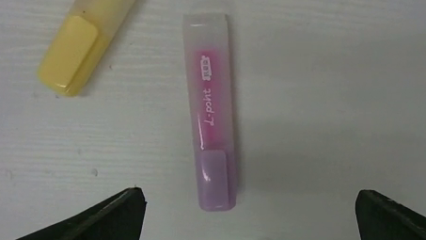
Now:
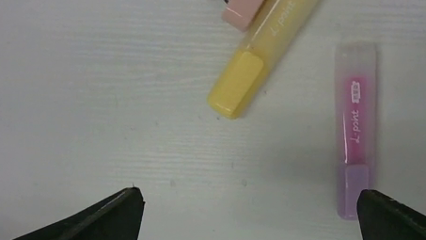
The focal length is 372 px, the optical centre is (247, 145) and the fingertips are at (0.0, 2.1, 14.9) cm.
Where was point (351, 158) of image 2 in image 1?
[207, 143]
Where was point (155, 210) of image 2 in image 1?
out of view
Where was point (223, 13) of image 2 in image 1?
out of view
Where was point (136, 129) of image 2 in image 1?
out of view
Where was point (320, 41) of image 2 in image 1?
[166, 10]
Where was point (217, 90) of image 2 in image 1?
[48, 62]
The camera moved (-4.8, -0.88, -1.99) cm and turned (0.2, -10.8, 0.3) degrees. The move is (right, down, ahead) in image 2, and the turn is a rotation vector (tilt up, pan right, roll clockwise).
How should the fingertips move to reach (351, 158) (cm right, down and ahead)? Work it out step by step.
Match in image 1: (207, 143)
Lens distortion: small
Without the rotation = (207, 143) rotated by (-0.2, 10.8, -0.3) degrees = (277, 144)
Parallax in x = 277 - 351 = -74 px
Pixels from centre = 277 - 247 = 30 px
Depth = (focal length · move right - pixels from centre · move ahead) / parallax = (372 · (-4.8) - 30 · (-1.99)) / (-74) = (-1785.6 - (-59.7)) / (-74) = -1725.9 / (-74) = 23.3 cm
Right of the camera = (x - centre x) · depth / focal length = (351 - 247) · 23.3 / 372 = 6.5 cm
Down from the camera = (y - centre y) · depth / focal length = (158 - 145) · 23.3 / 372 = 0.8 cm
Offset = (right, down, depth) - fingertips = (6.5, 0.8, 23.3) - (0.0, 2.1, 14.9) = (6.5, -1.3, 8.4) cm
Between the fingers? no
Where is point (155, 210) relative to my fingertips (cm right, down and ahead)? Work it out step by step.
Match in image 1: out of view, so can't triangulate
Depth ≈ 28.1 cm
Right of the camera = (x - centre x) · depth / focal length = (155 - 247) · 28.1 / 372 = -6.9 cm
Down from the camera = (y - centre y) · depth / focal length = (210 - 145) · 28.1 / 372 = 4.9 cm
Offset = (right, down, depth) - fingertips = (-6.9, 4.9, 28.1) - (0.0, 2.1, 14.9) = (-6.9, 2.8, 13.2) cm
Between the fingers? no
